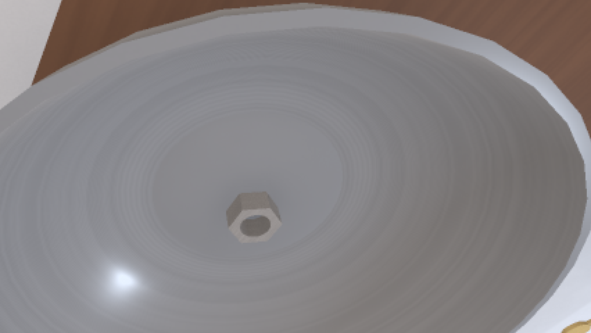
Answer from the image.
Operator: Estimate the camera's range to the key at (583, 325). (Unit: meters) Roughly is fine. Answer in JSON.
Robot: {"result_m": 0.33}
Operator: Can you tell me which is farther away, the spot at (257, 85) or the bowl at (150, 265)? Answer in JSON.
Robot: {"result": "bowl at (150, 265)"}
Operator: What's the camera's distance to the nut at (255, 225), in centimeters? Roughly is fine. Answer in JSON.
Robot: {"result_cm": 18}
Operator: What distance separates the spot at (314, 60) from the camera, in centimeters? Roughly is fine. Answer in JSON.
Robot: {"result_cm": 13}
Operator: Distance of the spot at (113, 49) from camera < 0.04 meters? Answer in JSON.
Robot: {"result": false}
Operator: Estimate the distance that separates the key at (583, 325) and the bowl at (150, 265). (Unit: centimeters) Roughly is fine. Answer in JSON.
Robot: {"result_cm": 32}
